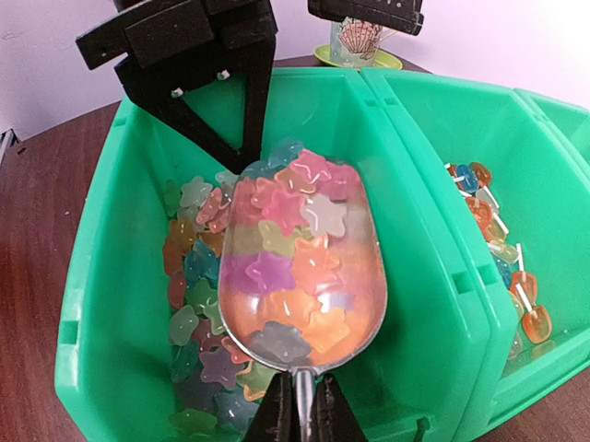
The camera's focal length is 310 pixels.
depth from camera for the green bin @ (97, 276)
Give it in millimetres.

76

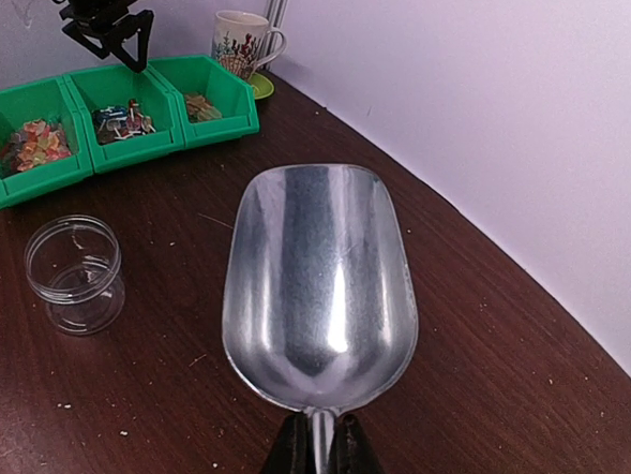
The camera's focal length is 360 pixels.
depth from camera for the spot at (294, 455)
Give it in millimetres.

70

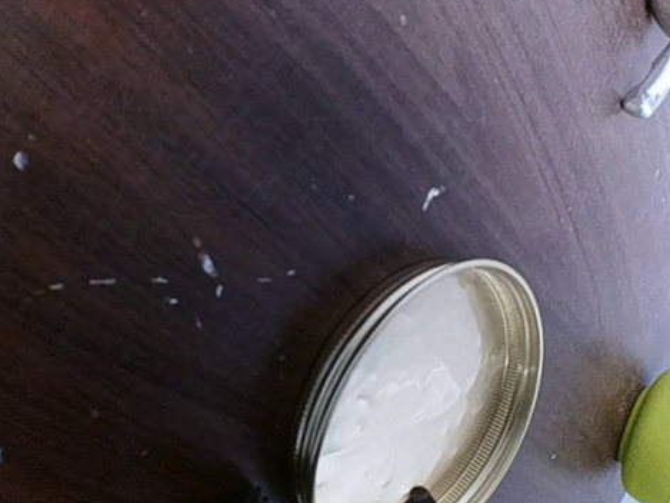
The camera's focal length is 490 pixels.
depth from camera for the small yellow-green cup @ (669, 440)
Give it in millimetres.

226

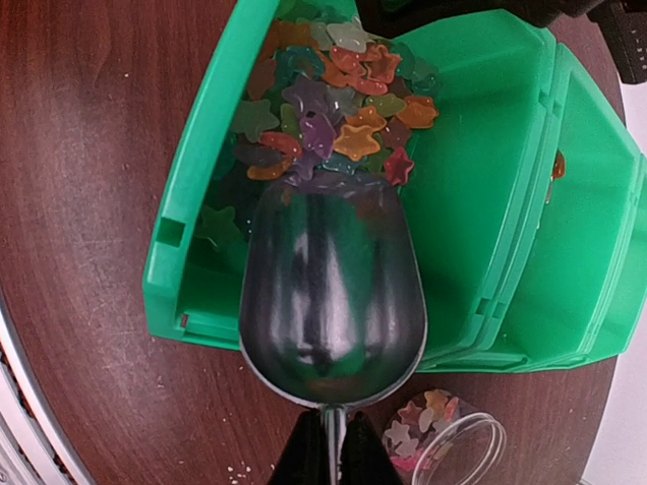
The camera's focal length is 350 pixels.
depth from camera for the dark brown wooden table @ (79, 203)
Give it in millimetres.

157

